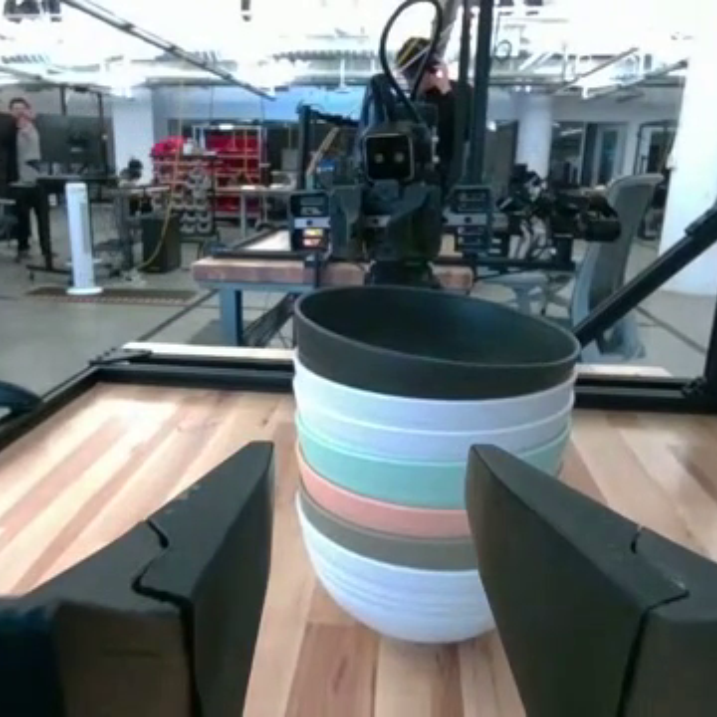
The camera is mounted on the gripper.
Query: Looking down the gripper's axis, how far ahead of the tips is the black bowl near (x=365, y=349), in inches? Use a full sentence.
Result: Moving straight along its axis, the tool tip reaches the level of the black bowl near (x=365, y=349) after 7.1 in.
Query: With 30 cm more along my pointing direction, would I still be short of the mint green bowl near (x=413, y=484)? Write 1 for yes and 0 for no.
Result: 0
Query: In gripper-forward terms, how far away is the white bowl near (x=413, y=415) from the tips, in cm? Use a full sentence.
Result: The axial distance from the jaws to the white bowl near (x=413, y=415) is 16.8 cm.
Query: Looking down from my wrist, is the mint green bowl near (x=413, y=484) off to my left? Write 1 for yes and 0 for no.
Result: 0
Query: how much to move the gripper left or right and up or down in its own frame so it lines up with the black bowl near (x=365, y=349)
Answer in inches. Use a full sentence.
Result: The in-plane displacement from the gripper axis to the black bowl near (x=365, y=349) amounts to 0.3 in to the right and 1.5 in down.
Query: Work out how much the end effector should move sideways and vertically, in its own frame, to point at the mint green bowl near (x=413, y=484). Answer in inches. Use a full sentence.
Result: In the gripper's own frame, pointing the fingers straight at the mint green bowl near (x=413, y=484) calls for a shift of 1.2 in to the right and 3.9 in down.
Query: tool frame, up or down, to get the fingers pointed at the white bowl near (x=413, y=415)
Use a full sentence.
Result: To aim directly at the white bowl near (x=413, y=415), the end effector must shift, in its own frame, down.
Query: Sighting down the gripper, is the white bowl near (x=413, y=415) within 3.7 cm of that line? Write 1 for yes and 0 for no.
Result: 0
